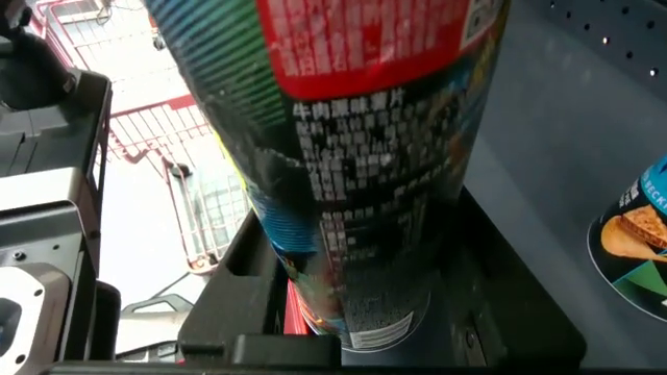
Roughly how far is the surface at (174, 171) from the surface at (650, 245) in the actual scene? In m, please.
1.388 m
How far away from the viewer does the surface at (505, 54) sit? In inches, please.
13.0 in
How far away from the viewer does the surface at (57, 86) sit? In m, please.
0.447 m
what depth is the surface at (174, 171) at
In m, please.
1.314 m
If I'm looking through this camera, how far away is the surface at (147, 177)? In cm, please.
128.0 cm
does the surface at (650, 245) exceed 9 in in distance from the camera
no
